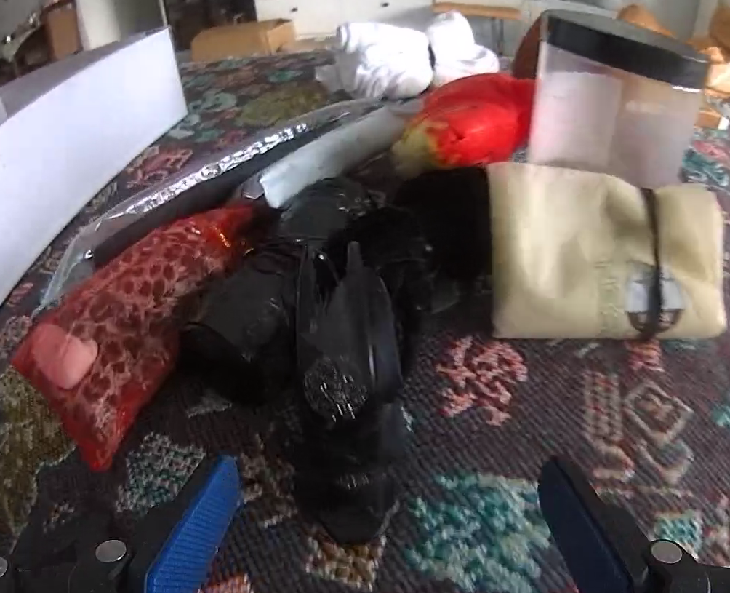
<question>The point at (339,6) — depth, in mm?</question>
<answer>2472 mm</answer>
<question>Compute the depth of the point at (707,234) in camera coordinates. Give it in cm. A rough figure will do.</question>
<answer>16 cm</answer>
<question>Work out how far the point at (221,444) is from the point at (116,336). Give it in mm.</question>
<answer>58 mm</answer>
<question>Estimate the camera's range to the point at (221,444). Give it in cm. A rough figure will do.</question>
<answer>16 cm</answer>
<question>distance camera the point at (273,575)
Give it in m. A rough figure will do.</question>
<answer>0.12 m</answer>
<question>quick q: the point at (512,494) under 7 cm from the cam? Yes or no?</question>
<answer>no</answer>
